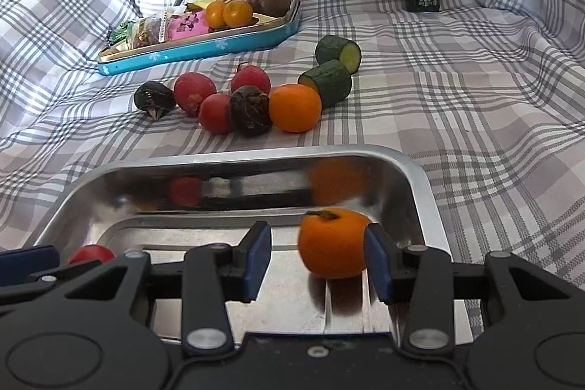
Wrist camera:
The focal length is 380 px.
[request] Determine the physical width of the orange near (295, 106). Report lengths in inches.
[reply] 1.5 in.
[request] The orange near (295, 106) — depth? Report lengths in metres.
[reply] 0.277 m.
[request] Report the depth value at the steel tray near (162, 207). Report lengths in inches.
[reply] 9.9 in.
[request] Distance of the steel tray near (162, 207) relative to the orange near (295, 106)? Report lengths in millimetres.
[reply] 122 mm.
